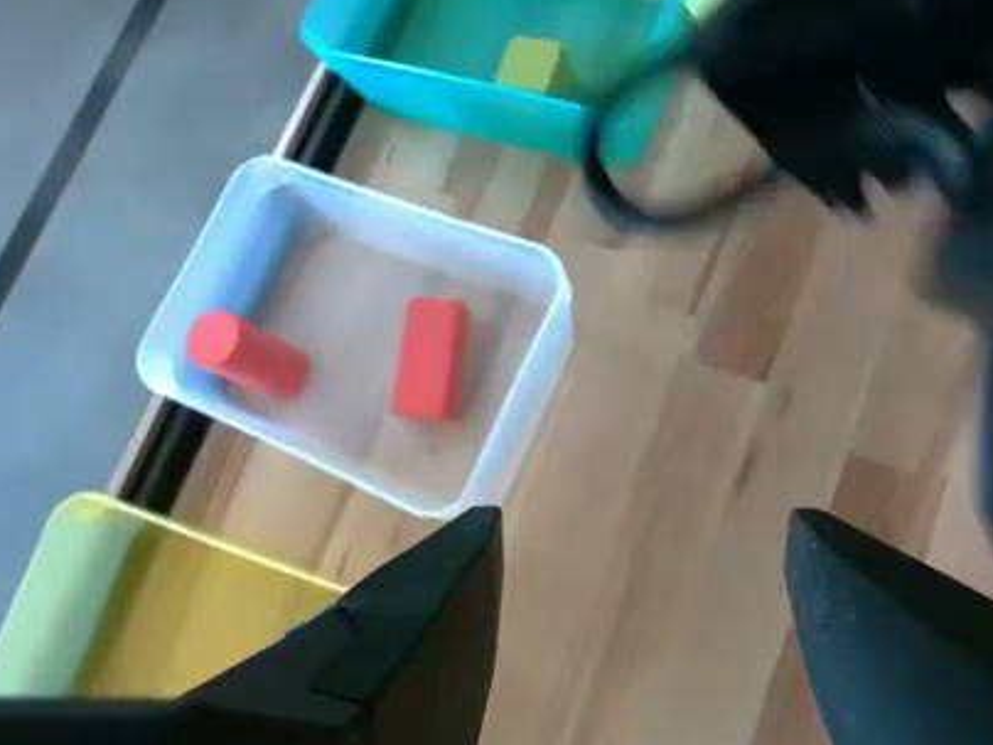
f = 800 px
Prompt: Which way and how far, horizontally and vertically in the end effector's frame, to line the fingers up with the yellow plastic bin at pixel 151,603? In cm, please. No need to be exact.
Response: Left by 24 cm, down by 18 cm.

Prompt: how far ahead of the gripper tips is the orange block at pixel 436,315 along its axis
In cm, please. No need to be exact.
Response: Roughly 29 cm.

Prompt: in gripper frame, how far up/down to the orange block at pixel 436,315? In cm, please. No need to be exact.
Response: Down by 4 cm.

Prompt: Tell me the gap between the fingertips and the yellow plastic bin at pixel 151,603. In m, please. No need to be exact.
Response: Roughly 0.39 m.

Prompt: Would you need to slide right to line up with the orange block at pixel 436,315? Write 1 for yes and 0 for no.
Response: 0

